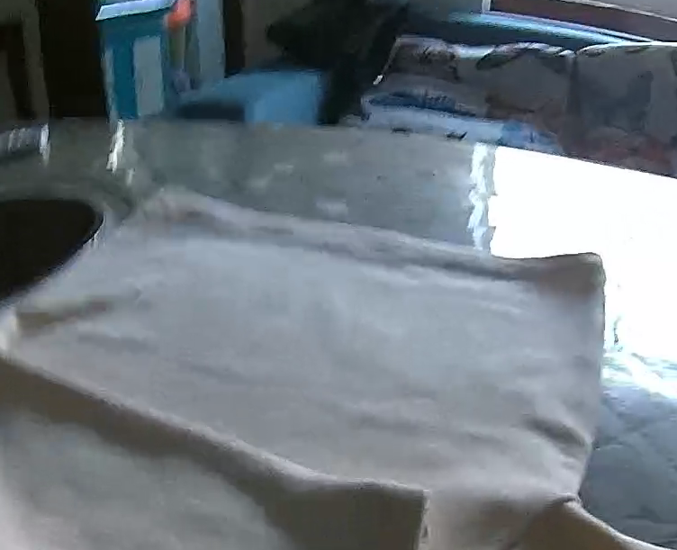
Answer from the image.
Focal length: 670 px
Query: What's the depth of the spot at 69,276 in this frame?
Result: 338 millimetres
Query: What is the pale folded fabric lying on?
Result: A shiny tabletop
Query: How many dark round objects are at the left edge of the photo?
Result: One
Query: distance from camera to the spot at pixel 233,421?
Result: 230 millimetres
Query: What distance separates the spot at 75,454 from the camera?
Result: 209 millimetres
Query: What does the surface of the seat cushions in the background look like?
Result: They are pale with a multicoloured printed pattern.
